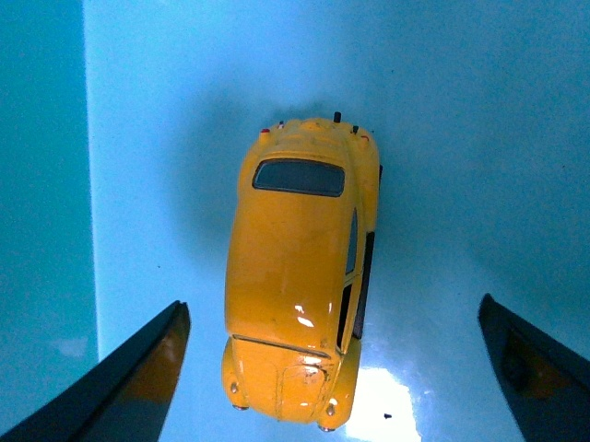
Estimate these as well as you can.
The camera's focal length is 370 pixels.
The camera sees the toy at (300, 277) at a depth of 9.3 cm.
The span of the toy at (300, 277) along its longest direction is 9.1 cm.
